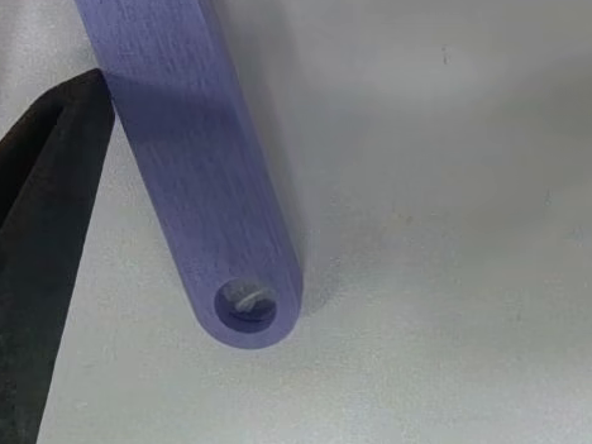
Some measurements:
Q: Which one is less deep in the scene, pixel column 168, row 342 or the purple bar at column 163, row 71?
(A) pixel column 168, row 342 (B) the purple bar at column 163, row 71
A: (B) the purple bar at column 163, row 71
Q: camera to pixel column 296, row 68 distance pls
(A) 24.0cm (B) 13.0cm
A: (B) 13.0cm
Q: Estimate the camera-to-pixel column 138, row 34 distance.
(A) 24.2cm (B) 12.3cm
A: (B) 12.3cm
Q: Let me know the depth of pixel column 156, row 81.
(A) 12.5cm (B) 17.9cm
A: (A) 12.5cm
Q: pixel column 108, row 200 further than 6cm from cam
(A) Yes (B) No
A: (A) Yes
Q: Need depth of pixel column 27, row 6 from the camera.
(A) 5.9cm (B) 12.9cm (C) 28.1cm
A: (B) 12.9cm
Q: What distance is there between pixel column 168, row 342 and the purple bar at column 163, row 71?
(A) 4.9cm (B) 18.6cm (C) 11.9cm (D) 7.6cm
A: (A) 4.9cm
